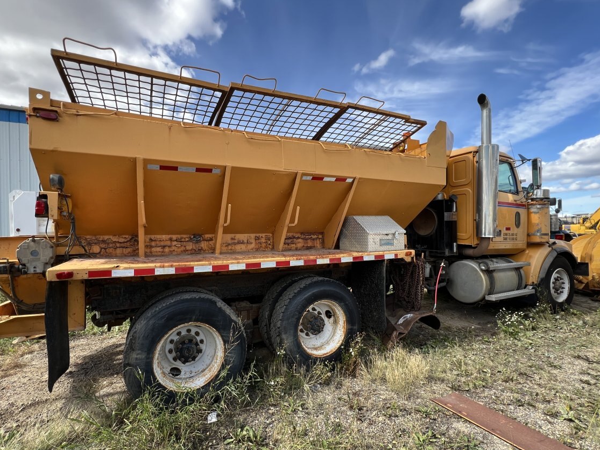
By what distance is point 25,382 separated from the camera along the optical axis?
349 cm

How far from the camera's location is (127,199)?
10.7 feet

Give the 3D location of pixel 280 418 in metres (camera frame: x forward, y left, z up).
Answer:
(2.84, 0.18, -1.67)

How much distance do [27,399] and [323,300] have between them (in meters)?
3.22

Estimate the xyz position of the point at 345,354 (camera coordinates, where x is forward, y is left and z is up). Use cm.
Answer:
(392, -53, -153)

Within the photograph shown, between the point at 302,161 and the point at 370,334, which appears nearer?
the point at 302,161

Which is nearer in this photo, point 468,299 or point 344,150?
point 344,150

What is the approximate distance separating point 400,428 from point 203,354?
1.89 m

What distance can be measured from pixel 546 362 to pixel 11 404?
5.92 meters

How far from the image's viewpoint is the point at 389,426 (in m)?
2.78

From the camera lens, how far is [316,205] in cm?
431

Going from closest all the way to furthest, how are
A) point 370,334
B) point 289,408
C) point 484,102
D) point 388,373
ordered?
point 289,408
point 388,373
point 370,334
point 484,102

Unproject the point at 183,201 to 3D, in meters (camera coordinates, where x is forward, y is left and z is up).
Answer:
(3.52, 1.26, 0.25)

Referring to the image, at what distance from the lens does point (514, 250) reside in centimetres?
644

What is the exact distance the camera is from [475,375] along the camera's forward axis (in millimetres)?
3726

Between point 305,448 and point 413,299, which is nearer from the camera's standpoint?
point 305,448

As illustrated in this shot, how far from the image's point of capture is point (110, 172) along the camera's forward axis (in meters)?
3.05

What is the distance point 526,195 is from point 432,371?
4443 mm

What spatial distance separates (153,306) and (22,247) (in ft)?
4.18

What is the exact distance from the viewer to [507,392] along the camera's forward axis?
11.3 ft

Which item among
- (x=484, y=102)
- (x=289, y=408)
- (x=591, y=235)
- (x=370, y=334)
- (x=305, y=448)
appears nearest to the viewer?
(x=305, y=448)

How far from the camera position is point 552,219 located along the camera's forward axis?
696 centimetres

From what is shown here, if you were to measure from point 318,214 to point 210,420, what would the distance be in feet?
8.73
